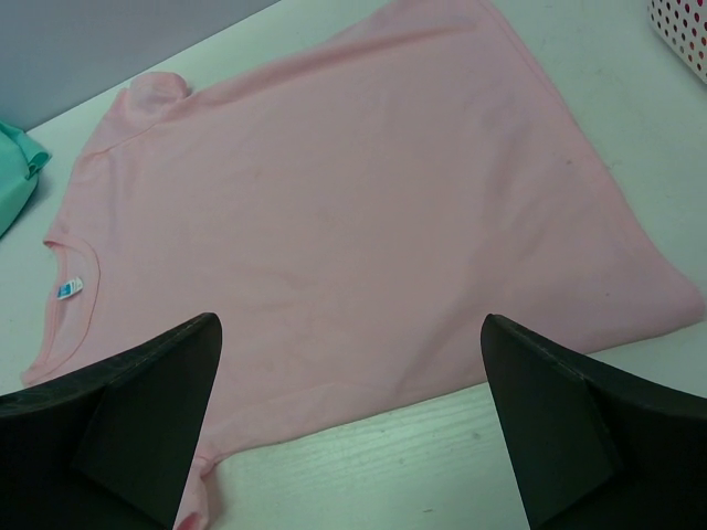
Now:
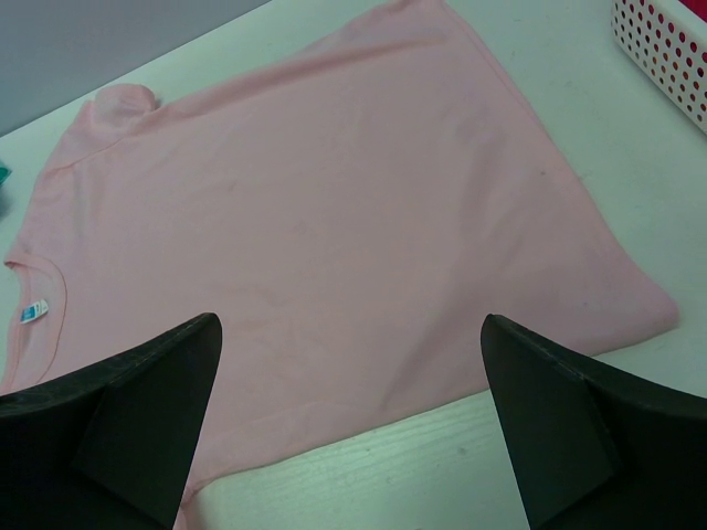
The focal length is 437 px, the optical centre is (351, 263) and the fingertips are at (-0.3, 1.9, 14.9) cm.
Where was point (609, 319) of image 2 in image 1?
[631, 310]
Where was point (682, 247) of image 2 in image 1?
out of view
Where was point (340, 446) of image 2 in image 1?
[356, 426]
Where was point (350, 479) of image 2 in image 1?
[364, 459]
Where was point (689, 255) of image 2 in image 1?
out of view
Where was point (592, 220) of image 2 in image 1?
[618, 210]
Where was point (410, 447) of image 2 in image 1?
[424, 430]
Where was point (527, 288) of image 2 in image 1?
[547, 278]
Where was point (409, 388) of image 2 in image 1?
[425, 372]
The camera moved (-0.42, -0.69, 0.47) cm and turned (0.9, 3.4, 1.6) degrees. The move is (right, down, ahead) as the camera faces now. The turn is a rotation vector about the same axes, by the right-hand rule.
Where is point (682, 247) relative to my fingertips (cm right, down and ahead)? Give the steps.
Match in image 1: out of view, so can't triangulate
Estimated depth ≈ 29.1 cm
Right of the camera ≈ 22.4 cm
Down from the camera ≈ -1.1 cm
From the fingertips = (right, down, depth) − fingertips = (22.4, -1.1, 29.1) − (-0.3, 1.9, 14.9) = (22.7, -3.0, 14.2) cm
If I closed now, would that point be between the fingertips? no
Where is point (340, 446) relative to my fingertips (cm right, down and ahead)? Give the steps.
Match in image 1: (356, 426)
Lens distortion: small
With the camera's turn undone = (356, 426) rotated by (-0.9, -3.4, -1.6) degrees = (335, 434)
Disparity in y = 434 − 446 = -12 px
Pixels from centre = 434 − 263 = 171 px
Depth = (focal length × move down − pixels from centre × move ahead) / disparity = (437 × (-0.69) − 171 × 0.47) / (-12) = (-301.53 − 80.37) / (-12) = -381.9 / (-12) = 31.8 cm
Right of the camera = (x − centre x) × depth / focal length = (340 − 351) × 31.8 / 437 = -0.8 cm
Down from the camera = (y − centre y) × depth / focal length = (446 − 263) × 31.8 / 437 = 13.3 cm
From the fingertips = (right, down, depth) − fingertips = (-0.8, 13.3, 31.8) − (-0.3, 1.9, 14.9) = (-0.5, 11.4, 16.9) cm
If I closed now, would that point be between the fingertips? no
